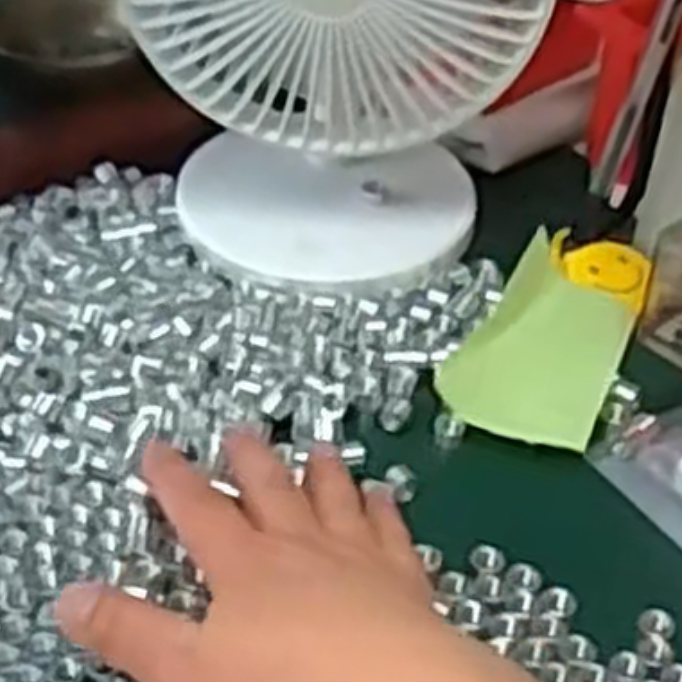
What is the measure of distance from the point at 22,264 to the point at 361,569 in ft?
0.741

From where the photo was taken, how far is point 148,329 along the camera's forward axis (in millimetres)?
533

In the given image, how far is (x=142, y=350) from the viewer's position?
526 millimetres

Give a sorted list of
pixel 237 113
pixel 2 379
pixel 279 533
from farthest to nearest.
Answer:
pixel 237 113, pixel 2 379, pixel 279 533

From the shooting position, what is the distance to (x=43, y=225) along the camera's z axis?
23.69 inches

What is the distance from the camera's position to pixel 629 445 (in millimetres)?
519

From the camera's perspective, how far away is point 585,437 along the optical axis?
1.654 feet

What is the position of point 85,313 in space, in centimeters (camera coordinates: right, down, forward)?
(-10.1, -1.1, 53.3)

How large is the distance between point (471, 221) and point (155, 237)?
0.459 ft

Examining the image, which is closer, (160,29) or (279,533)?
(279,533)

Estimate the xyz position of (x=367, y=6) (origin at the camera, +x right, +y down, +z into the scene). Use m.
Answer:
(0.009, -0.127, 0.525)

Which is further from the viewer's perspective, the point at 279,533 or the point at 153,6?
the point at 153,6

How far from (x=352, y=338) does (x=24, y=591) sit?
175mm

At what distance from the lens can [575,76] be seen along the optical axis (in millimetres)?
685

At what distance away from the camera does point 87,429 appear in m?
0.497

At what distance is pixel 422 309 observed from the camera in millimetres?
573

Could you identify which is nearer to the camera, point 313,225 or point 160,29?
point 160,29

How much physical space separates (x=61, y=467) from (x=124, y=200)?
0.170 metres

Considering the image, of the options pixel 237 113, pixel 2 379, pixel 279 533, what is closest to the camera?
pixel 279 533

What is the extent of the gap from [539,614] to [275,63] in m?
0.242

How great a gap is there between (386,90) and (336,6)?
4.1 cm

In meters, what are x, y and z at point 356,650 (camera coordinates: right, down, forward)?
(0.004, 0.080, 0.350)

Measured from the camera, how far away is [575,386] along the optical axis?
1.688 ft
